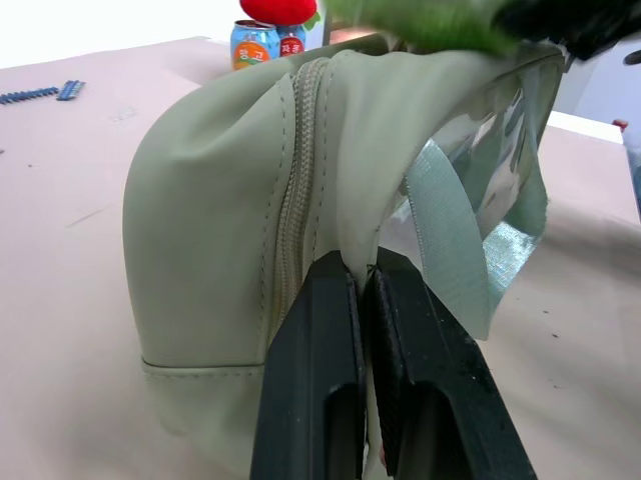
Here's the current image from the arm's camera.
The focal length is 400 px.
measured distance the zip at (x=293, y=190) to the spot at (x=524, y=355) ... 8 in
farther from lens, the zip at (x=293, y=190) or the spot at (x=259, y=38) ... The spot at (x=259, y=38)
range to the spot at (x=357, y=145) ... 4 in
